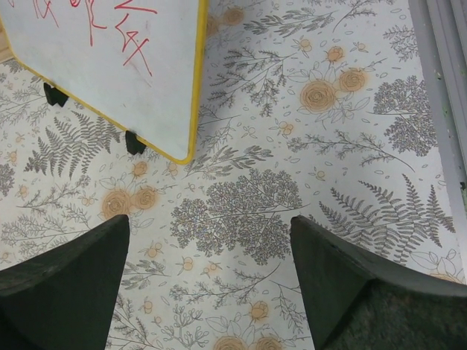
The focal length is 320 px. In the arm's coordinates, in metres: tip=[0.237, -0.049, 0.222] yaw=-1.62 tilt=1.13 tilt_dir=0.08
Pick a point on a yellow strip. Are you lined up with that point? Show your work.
Yellow strip: pixel (193, 130)
Spot straight below the gripper: (261, 241)
Gap right in the picture ≈ -0.055 m
Gap up in the picture ≈ 0.104 m
Picture right, in the arm's axes = (cos(yaw), sin(yaw)) = (cos(-1.62), sin(-1.62)) = (-0.049, -0.999)
Picture up, in the arm's axes = (-sin(yaw), cos(yaw)) = (0.999, -0.049)
Move = gap right × picture right + gap up × picture up = -0.055 × (-0.049, -0.999) + 0.104 × (0.999, -0.049) = (0.107, 0.050) m
New position = tip + move = (0.237, -0.049) + (0.107, 0.050) = (0.344, 0.001) m
Distance to move = √(0.107² + 0.050²) = 0.118 m
Lined up (within 0.02 m)? 0.118 ≥ 0.02, so no
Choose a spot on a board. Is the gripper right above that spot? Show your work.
Board: pixel (114, 50)
Spot straight below the gripper: (261, 241)
Gap right in the picture ≈ -0.129 m
Gap up in the picture ≈ 0.185 m
Picture right, in the arm's axes = (cos(yaw), sin(yaw)) = (cos(-1.62), sin(-1.62)) = (-0.049, -0.999)
Picture up, in the arm's axes = (-sin(yaw), cos(yaw)) = (0.999, -0.049)
Move = gap right × picture right + gap up × picture up = -0.129 × (-0.049, -0.999) + 0.185 × (0.999, -0.049) = (0.191, 0.120) m
New position = tip + move = (0.237, -0.049) + (0.191, 0.120) = (0.428, 0.071) m
Distance to move = √(0.191² + 0.120²) = 0.226 m
Lined up (within 0.02 m)? 0.226 ≥ 0.02, so no
